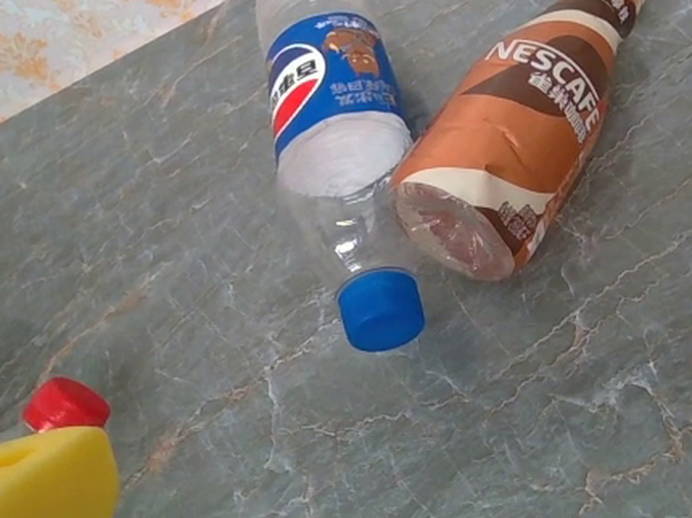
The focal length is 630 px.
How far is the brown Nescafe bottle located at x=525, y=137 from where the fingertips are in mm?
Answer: It measures 142 mm.
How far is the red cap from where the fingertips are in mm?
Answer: It measures 234 mm.
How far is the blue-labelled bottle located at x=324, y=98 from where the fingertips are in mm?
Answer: It measures 207 mm.
